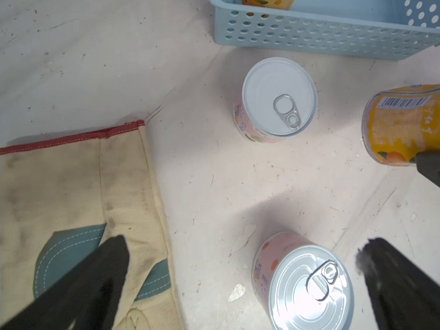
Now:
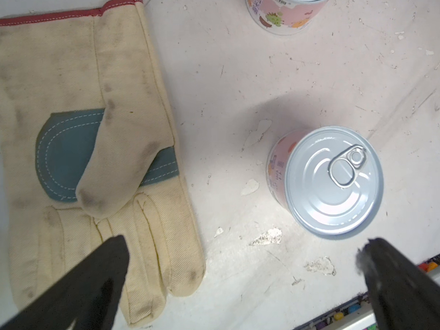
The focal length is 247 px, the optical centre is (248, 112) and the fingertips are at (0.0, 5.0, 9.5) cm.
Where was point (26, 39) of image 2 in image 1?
[37, 163]
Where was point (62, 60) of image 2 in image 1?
[69, 181]
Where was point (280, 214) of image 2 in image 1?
[265, 319]
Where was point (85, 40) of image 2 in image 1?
[91, 161]
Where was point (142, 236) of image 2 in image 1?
out of view
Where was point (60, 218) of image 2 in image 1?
out of view
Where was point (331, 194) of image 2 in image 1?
[310, 310]
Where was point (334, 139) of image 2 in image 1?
[311, 255]
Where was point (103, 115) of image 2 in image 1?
[104, 232]
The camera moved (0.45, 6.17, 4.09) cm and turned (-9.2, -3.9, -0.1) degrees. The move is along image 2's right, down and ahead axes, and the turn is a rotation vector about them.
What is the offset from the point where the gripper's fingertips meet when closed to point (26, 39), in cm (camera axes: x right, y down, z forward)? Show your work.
In image 1: (37, 163)
Lens distortion: small, but non-square pixels can throw off triangulation
Depth ~ 20.3 cm
Right of the camera ~ -18.3 cm
Down from the camera ~ -5.7 cm
Offset = (right, down, depth) - fingertips = (-18.3, -5.7, 20.3) - (0.0, 5.0, 9.5) = (-18.3, -10.7, 10.8) cm
Would the fingertips close on that exact spot? no
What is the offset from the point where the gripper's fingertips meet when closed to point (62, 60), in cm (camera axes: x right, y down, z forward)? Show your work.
In image 1: (69, 181)
Lens distortion: small, but non-square pixels can throw off triangulation
Depth ~ 20.7 cm
Right of the camera ~ -15.6 cm
Down from the camera ~ -4.1 cm
Offset = (right, down, depth) - fingertips = (-15.6, -4.1, 20.7) - (0.0, 5.0, 9.5) = (-15.6, -9.1, 11.2) cm
Would the fingertips close on that exact spot? no
